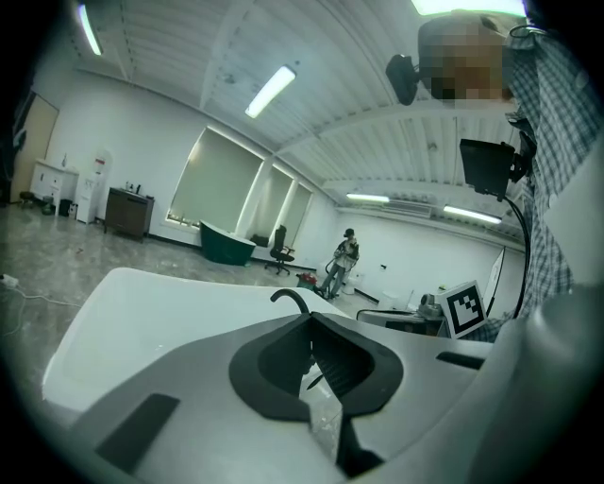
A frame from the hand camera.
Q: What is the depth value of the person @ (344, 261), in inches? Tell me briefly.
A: The range from the camera to the person @ (344, 261) is 124.4 in.
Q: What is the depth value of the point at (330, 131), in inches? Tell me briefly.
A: The range from the camera to the point at (330, 131) is 81.1 in.
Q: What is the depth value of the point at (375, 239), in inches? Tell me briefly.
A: The range from the camera to the point at (375, 239) is 182.3 in.
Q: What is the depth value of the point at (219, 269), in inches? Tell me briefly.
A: The range from the camera to the point at (219, 269) is 99.5 in.
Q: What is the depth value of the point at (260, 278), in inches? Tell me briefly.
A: The range from the camera to the point at (260, 278) is 116.2 in.
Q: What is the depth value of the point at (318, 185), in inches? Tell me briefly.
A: The range from the camera to the point at (318, 185) is 179.2 in.
